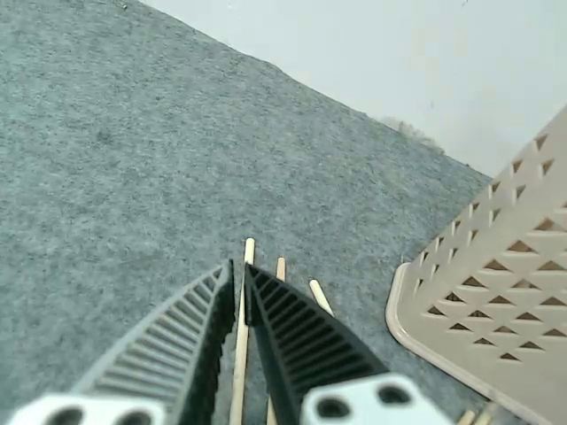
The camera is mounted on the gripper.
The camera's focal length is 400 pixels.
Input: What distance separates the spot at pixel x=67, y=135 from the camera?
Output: I'd estimate 10 in.
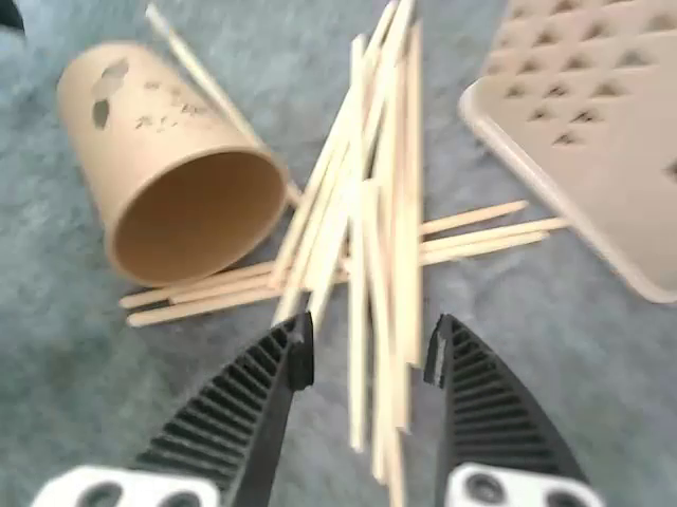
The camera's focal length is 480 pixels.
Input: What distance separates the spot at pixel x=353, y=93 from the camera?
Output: I'd estimate 10 in.
